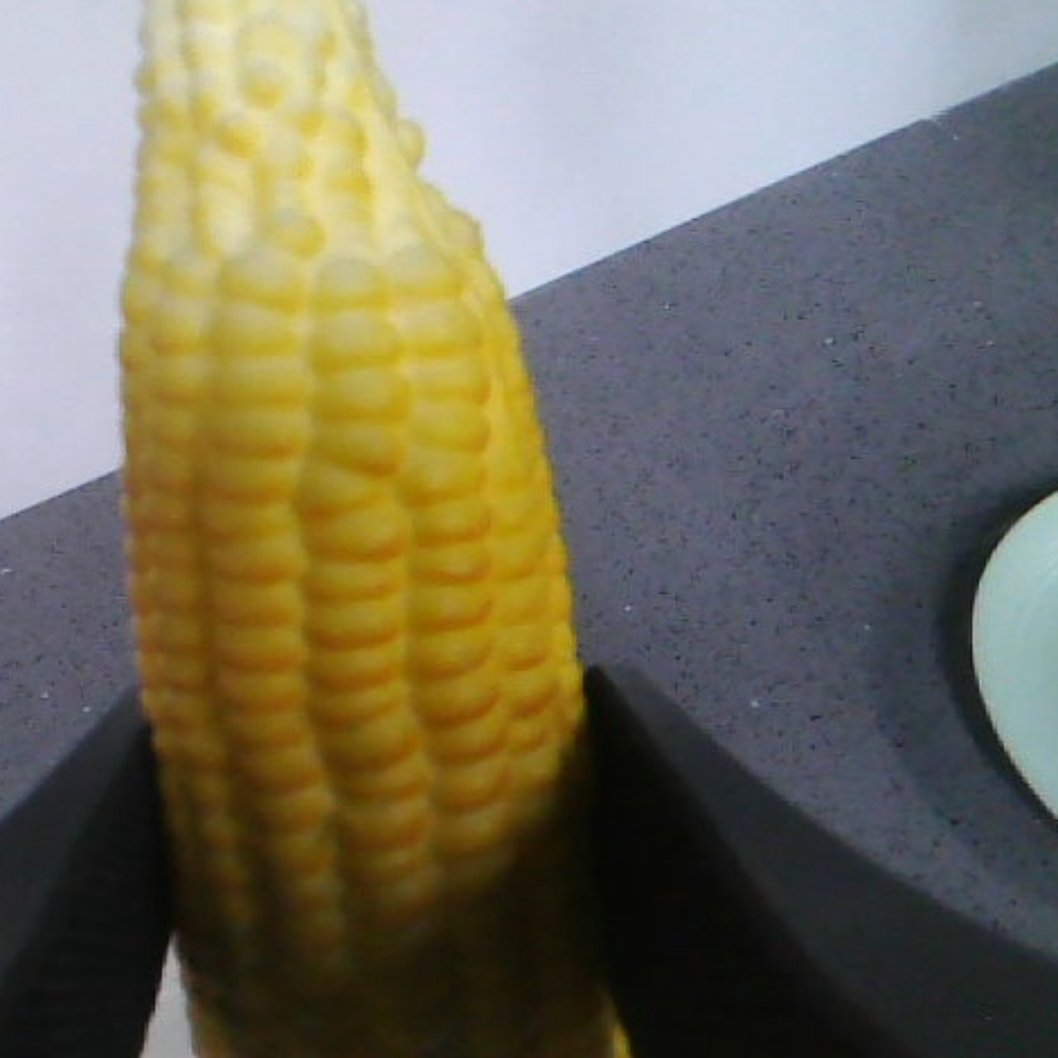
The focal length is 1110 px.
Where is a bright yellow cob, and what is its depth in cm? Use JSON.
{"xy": [352, 597], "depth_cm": 9.0}
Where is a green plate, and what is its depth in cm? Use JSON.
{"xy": [1047, 597], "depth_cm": 44.2}
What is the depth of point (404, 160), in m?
0.098
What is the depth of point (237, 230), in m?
0.091
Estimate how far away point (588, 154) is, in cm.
55.8
